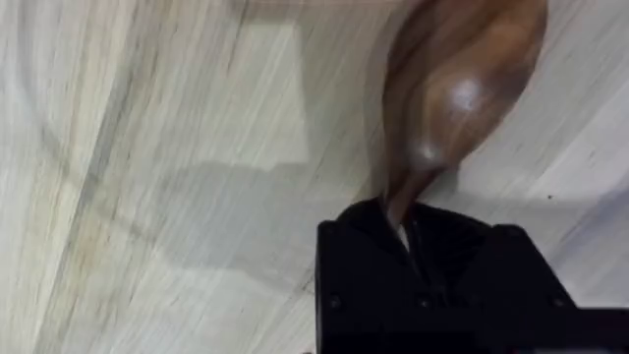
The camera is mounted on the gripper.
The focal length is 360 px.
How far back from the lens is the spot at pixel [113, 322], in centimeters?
Close to 24.4 cm.
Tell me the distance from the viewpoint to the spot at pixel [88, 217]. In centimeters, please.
20.7 cm.
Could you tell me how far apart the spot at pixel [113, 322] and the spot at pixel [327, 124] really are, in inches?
Around 7.8 in.
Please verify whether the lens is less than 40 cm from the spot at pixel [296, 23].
yes
